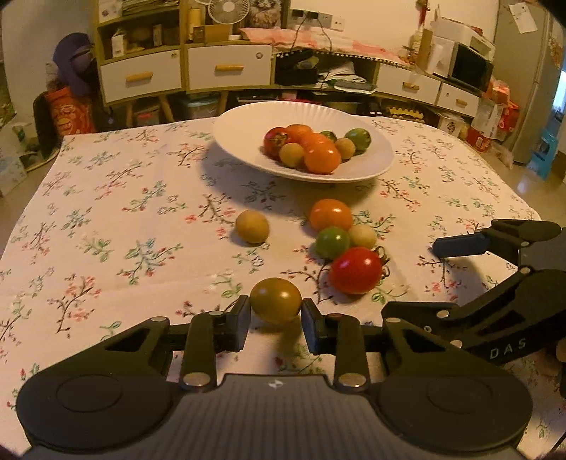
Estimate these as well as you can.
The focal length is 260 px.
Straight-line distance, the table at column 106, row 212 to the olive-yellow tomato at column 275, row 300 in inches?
7.8 in
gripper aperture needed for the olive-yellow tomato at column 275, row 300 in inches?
1.2 in
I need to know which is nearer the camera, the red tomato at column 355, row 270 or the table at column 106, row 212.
The red tomato
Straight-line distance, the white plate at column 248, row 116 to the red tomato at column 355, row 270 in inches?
9.9 in
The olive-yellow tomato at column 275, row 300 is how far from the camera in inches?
5.7 in
